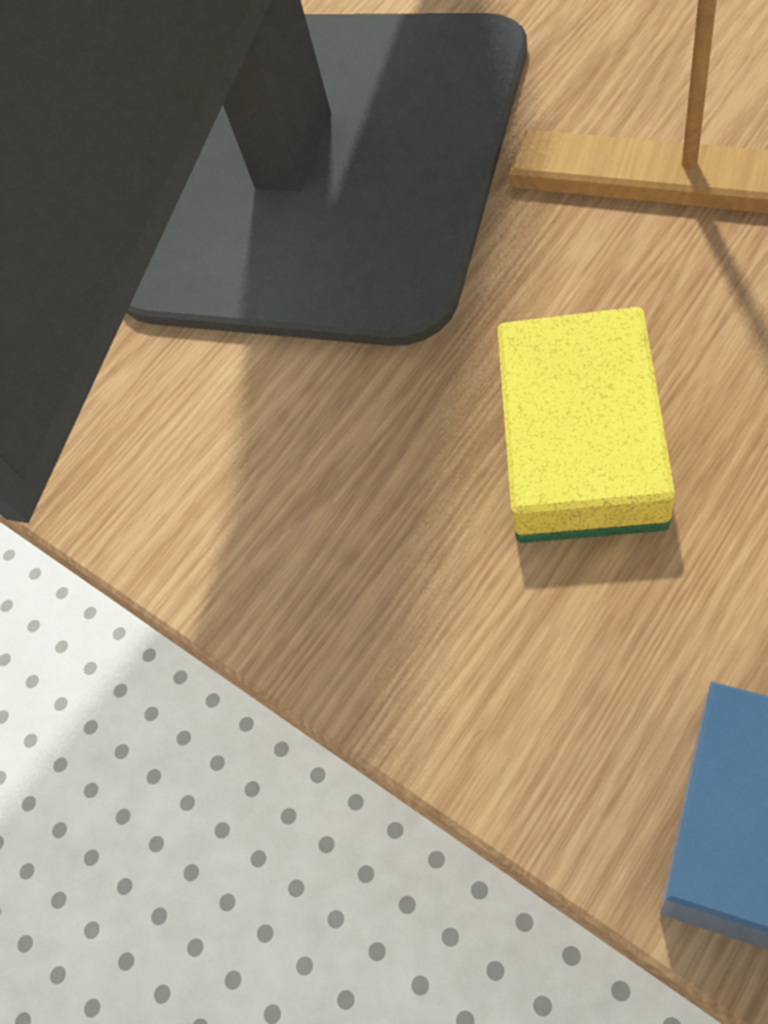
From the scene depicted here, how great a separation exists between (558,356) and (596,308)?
0.055 m

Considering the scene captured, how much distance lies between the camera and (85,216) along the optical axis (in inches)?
11.91

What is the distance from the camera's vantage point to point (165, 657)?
3.774 feet

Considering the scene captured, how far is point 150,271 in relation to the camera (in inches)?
18.75

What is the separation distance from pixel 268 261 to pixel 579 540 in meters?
0.203

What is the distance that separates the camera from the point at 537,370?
1.267ft

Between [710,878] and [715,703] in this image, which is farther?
[715,703]

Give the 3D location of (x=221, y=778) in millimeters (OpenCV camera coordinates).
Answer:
(-176, 288, 1067)

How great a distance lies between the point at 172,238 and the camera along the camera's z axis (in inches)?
19.08

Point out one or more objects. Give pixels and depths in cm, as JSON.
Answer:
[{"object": "sponge", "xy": [583, 427], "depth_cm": 37.0}]

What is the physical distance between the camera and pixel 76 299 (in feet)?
0.997

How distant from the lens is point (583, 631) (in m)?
0.359

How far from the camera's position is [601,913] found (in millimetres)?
312

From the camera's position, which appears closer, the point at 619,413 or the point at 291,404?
the point at 619,413

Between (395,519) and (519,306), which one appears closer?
(395,519)

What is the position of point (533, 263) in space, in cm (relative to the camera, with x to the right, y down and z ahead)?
(6.8, -11.3, 44.8)

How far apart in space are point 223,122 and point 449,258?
0.540 feet

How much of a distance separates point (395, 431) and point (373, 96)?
0.666 feet
